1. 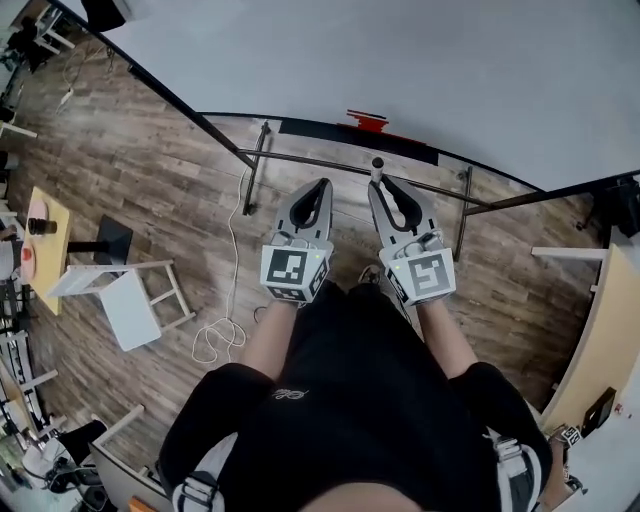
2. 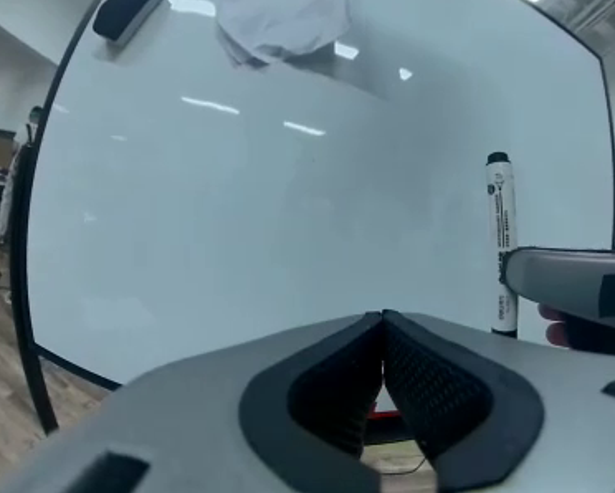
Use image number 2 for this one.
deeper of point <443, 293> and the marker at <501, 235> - point <443, 293>
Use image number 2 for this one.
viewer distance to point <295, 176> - 12 inches
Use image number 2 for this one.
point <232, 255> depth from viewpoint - 13 inches
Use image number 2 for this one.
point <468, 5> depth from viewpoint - 11 inches
